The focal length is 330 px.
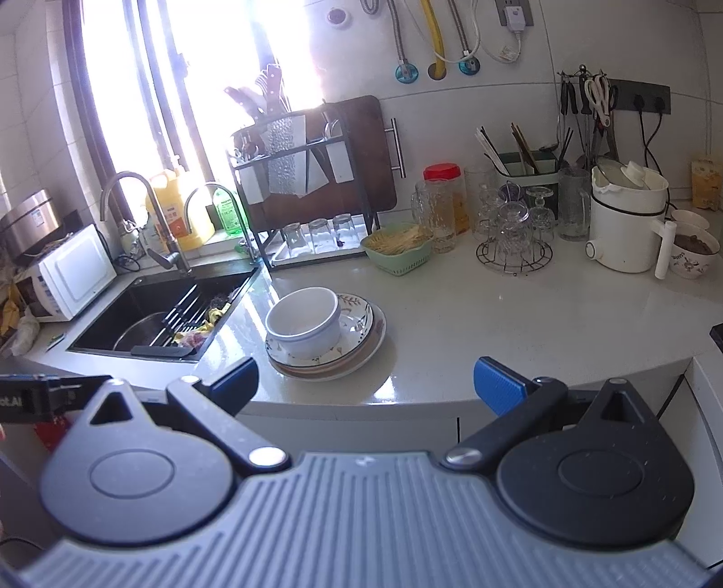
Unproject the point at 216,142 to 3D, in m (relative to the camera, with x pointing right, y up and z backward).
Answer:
(-0.516, 0.472, -1.000)

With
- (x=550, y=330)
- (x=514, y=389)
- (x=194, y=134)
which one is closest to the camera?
(x=514, y=389)

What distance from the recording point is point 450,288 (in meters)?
0.623

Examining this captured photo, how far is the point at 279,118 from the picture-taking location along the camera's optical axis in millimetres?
653

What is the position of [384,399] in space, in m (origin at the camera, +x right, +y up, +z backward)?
(0.028, -0.168, -0.432)

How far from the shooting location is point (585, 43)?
550mm

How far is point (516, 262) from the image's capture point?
0.636m

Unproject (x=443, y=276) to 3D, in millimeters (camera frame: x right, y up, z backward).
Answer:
(162, 2, -660)

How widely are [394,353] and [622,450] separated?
47.1 centimetres

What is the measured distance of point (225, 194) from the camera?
0.994 metres

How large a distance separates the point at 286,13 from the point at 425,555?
1.000 m

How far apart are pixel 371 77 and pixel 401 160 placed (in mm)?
230

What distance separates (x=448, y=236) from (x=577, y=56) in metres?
0.619

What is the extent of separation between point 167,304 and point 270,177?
68.9cm

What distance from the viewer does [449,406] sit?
16.01 inches

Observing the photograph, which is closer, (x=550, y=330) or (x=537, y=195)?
(x=550, y=330)

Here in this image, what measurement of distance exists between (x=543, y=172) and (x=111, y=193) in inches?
66.38

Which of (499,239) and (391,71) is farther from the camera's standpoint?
(391,71)

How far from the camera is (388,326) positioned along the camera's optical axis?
566 mm

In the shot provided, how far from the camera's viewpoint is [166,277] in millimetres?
1033

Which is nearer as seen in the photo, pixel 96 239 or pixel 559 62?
pixel 559 62

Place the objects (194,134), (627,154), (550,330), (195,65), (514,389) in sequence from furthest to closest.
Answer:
(194,134) > (195,65) > (627,154) > (550,330) > (514,389)

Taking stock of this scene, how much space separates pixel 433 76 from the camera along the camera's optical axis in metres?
0.694
